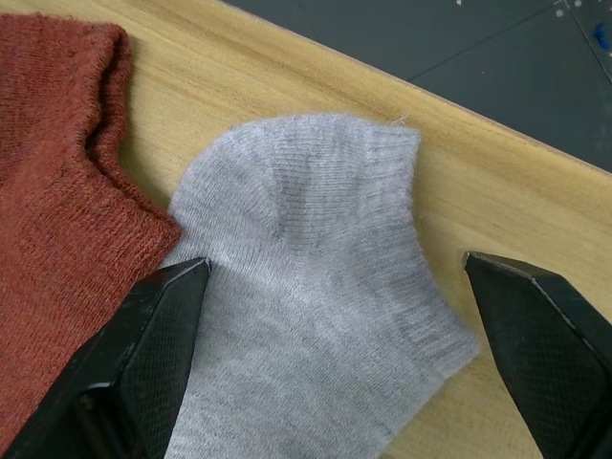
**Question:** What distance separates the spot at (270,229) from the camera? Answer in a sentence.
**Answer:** From the viewpoint of this photo, the spot at (270,229) is 99 millimeters away.

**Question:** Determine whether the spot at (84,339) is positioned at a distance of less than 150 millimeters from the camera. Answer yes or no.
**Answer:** yes

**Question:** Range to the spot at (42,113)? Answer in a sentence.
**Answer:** Seen from the camera, the spot at (42,113) lies at a depth of 98 millimeters.

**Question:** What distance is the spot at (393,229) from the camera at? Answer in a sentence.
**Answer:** As far as I can tell, the spot at (393,229) is 96 millimeters from the camera.

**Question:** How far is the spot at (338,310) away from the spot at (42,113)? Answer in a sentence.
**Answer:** Between the spot at (338,310) and the spot at (42,113), the distance is 94 millimeters.

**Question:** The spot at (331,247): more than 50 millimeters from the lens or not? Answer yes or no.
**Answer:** yes

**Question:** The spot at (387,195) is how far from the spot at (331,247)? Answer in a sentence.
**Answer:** The actual distance between the spot at (331,247) and the spot at (387,195) is close to 20 millimeters.

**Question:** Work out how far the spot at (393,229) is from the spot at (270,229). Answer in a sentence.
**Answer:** The spot at (393,229) and the spot at (270,229) sit about 32 millimeters from each other.

